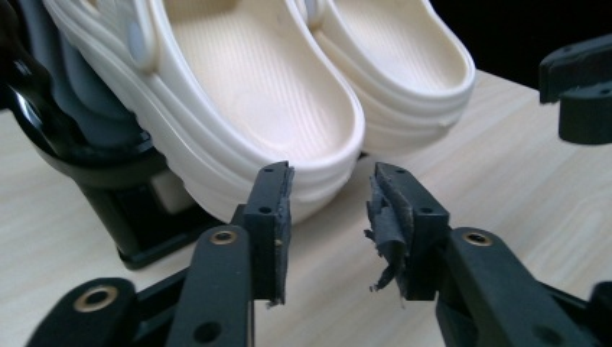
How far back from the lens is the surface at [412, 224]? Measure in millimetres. 77 millimetres
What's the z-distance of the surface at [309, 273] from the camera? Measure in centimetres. 23.0 centimetres
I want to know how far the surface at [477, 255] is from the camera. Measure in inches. 2.5 inches
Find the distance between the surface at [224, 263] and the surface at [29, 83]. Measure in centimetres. 14.9 centimetres
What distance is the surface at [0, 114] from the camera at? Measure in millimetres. 394 millimetres
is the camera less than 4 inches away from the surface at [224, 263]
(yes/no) yes
